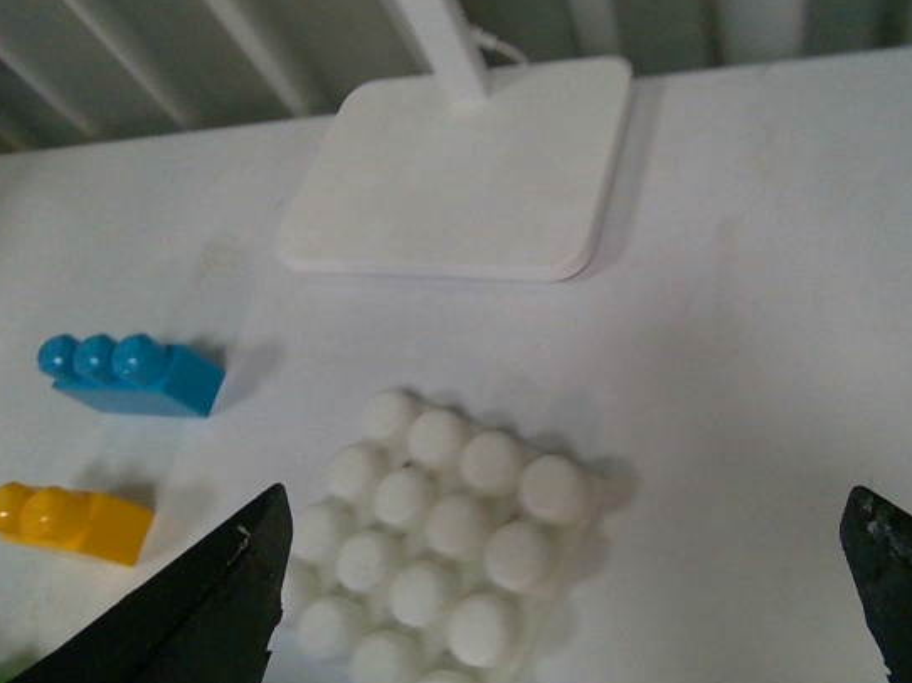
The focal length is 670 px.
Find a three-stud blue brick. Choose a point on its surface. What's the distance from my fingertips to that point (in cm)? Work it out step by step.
Where the fingertips would meet: at (549, 503), depth ~ 10.0 cm
Three-stud blue brick: at (135, 377), depth ~ 39.2 cm
Forward = object depth - fingertip depth = 39.2 - 10.0 = 29.2 cm
Right of the fingertips ~ -22.1 cm
Down from the fingertips ~ -0.8 cm
Distance = sqrt(forward**2 + right**2 + down**2) = sqrt(29.2**2 + (-22.1)**2 + (-0.8)**2) = 36.6 cm
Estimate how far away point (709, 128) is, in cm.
40.5
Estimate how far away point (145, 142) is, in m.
0.651
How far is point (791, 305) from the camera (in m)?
0.327
